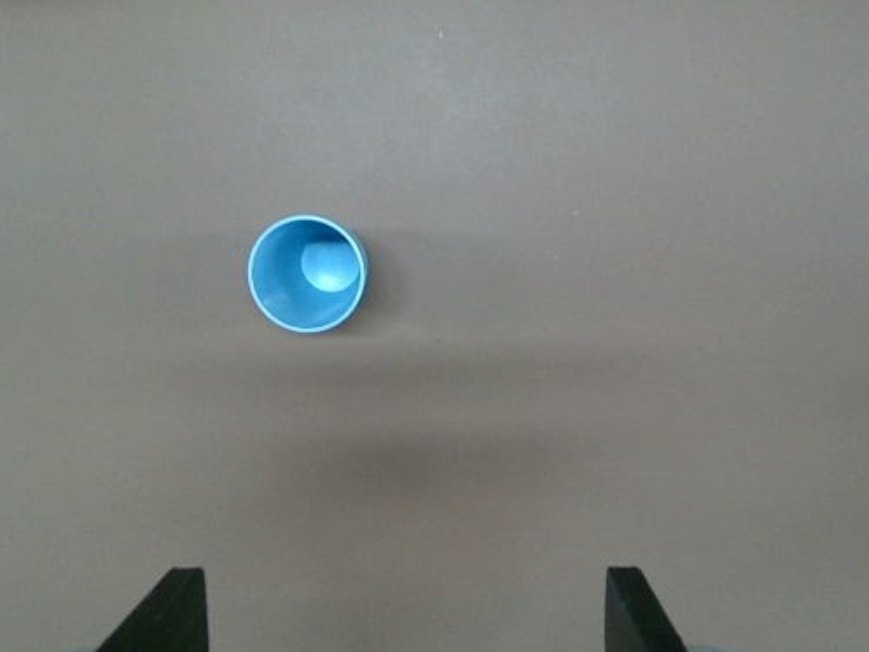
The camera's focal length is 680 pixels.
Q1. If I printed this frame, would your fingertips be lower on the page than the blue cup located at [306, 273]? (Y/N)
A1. Y.

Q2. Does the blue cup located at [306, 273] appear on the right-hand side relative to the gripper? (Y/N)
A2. N.

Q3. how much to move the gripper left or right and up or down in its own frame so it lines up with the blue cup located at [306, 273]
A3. 10.9 cm left, 7.0 cm up.

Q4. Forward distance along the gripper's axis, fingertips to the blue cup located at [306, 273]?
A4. 40.2 cm.

